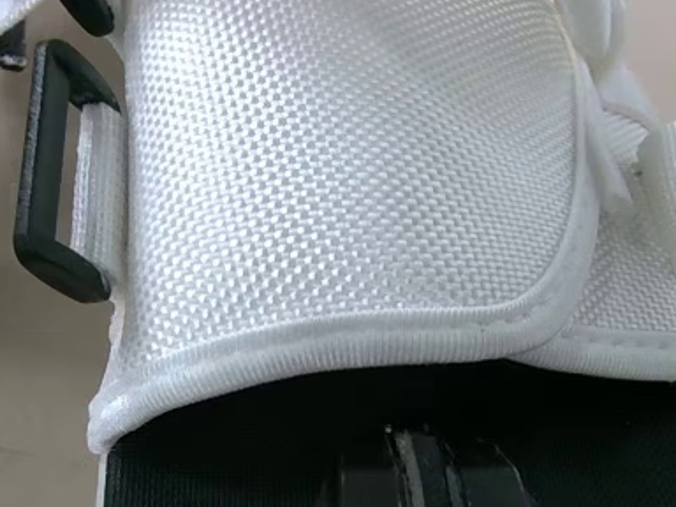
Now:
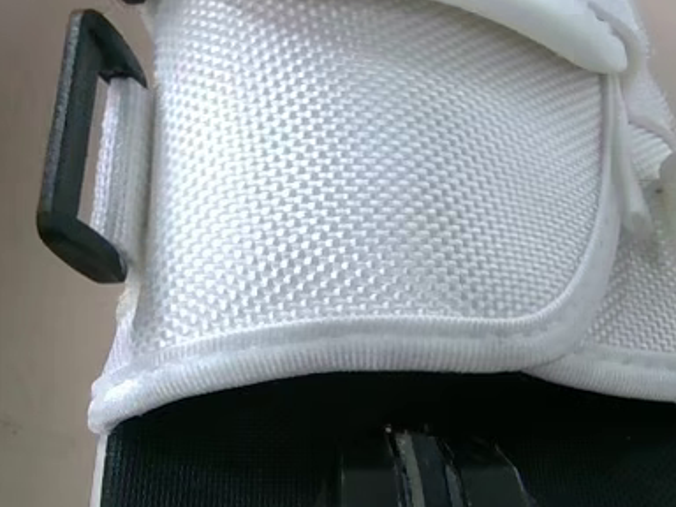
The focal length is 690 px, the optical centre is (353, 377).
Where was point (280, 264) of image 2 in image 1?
[258, 269]
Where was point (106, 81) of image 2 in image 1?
[78, 107]
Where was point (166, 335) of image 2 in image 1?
[151, 348]
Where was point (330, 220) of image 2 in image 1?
[303, 223]
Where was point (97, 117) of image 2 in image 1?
[70, 142]
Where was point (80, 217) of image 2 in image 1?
[58, 239]
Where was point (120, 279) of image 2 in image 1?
[103, 297]
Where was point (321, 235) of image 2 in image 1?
[295, 238]
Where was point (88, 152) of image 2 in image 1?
[70, 180]
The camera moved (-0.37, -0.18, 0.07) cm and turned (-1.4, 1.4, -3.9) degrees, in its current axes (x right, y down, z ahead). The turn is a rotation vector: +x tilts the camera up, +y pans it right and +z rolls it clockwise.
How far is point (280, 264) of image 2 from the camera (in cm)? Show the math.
Match in image 1: (258, 269)
Lens distortion: small
Corrected for the turn = (258, 269) rotated by (1.4, -1.4, 3.9) degrees = (249, 244)
Shift in x = 249 - 280 = -31 px
Pixels from centre = 249 - 353 = -104 px
Depth = (focal length * move right - pixels from centre * move ahead) / shift = (690 * (-0.37) - (-104) * 0.07) / (-31) = (-255.3 - (-7.28)) / (-31) = -248.02 / (-31) = 8.0 cm
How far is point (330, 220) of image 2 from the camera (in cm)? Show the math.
Match in image 1: (303, 223)
Lens distortion: small
Corrected for the turn = (303, 223) rotated by (1.4, -1.4, 3.9) degrees = (297, 201)
Shift in x = 297 - 330 = -33 px
Pixels from centre = 297 - 353 = -56 px
Depth = (focal length * move right - pixels from centre * move ahead) / shift = (690 * (-0.37) - (-56) * 0.07) / (-33) = (-255.3 - (-3.92)) / (-33) = -251.38 / (-33) = 7.6 cm
